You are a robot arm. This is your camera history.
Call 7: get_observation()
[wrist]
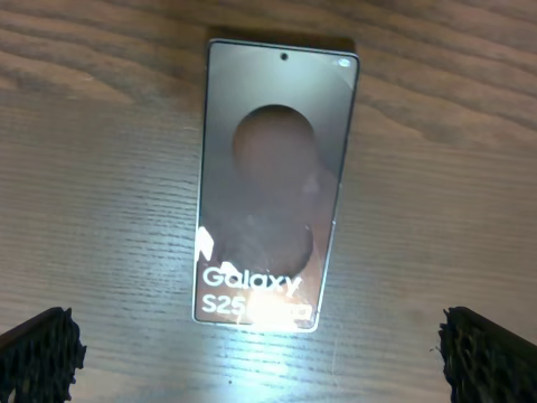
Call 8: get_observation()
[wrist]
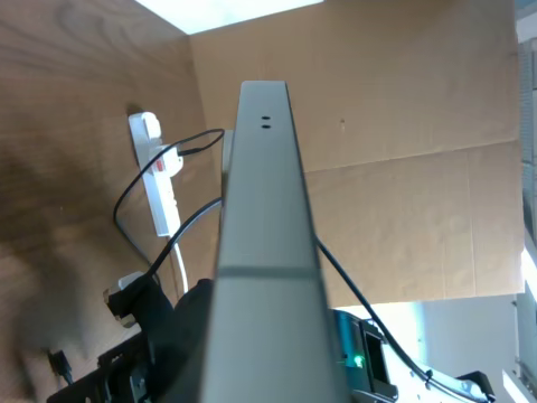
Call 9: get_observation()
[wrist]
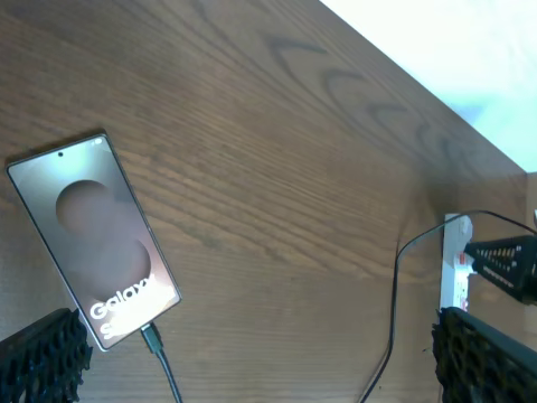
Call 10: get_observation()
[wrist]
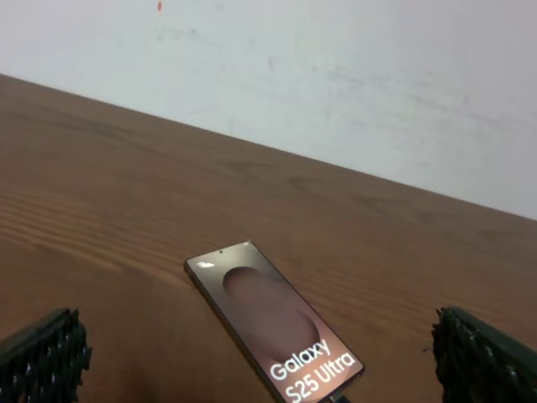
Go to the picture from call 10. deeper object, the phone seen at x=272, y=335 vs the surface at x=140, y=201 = the surface at x=140, y=201
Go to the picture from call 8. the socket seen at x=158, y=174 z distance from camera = 576 mm
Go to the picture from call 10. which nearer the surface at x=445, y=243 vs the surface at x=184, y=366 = the surface at x=184, y=366
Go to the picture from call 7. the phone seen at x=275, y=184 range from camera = 204 mm
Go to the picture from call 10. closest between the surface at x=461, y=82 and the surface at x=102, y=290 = the surface at x=102, y=290
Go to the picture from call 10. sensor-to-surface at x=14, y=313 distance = 250 mm
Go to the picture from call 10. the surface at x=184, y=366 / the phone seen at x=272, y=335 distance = 71 mm
